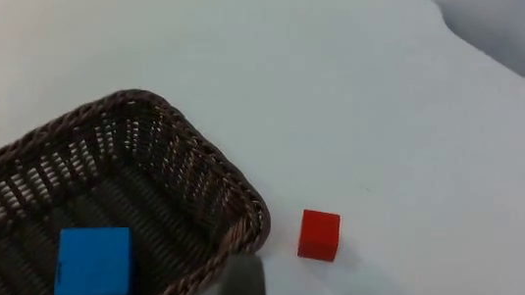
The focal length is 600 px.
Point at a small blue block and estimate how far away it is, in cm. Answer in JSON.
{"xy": [91, 284], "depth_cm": 40.0}
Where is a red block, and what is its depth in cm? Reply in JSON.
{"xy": [319, 240], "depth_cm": 46.5}
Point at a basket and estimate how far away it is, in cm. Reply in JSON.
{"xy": [120, 162], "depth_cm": 53.2}
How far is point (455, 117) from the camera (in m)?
0.584
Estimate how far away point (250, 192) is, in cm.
44.3
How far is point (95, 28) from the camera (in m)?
0.658
